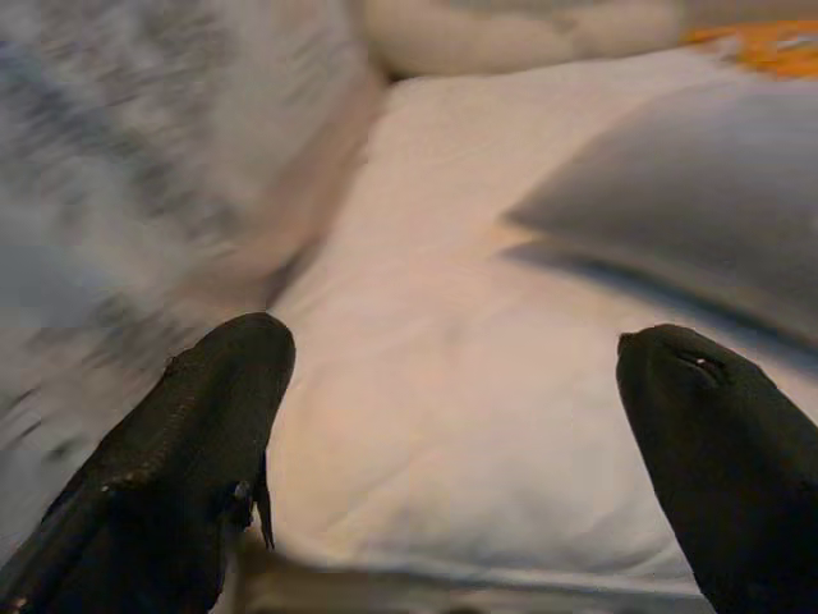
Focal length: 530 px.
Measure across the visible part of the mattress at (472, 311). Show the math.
True size ≈ 38.9 cm
Opposite edges: (283, 301), (741, 326)
Apparent size = √((741 - 283)² + (326 - 301)²) = 459 px
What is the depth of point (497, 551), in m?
0.323
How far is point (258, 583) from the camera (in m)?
0.339
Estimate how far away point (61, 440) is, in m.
0.254
